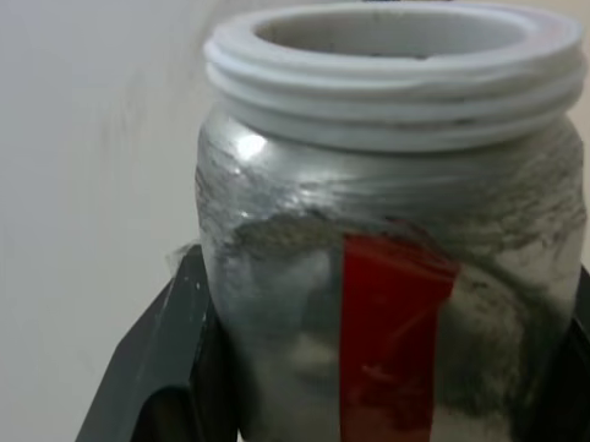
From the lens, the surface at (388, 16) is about 69 mm away.
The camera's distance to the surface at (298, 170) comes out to 55 mm.
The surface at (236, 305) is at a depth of 61 mm.
